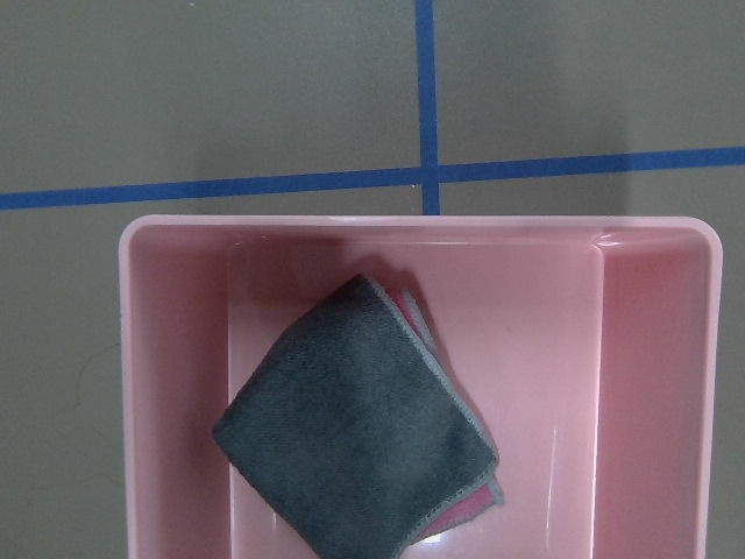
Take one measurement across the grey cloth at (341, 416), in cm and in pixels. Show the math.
True span ≈ 14.1 cm
Edge pixels: (277, 340), (429, 522)
Span in pixels = √((429 − 277)² + (522 − 340)²) = 237 px
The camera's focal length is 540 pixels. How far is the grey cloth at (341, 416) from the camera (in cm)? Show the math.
Depth = focal length × true span ÷ span in pixels = 540 × 14.1 ÷ 237 = 32.1 cm
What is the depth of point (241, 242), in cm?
32.4
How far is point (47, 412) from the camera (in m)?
0.348
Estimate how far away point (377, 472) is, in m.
0.312
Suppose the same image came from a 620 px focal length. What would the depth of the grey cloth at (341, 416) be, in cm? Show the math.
Depth = focal length × true span ÷ span in pixels = 620 × 14.1 ÷ 237 = 36.9 cm
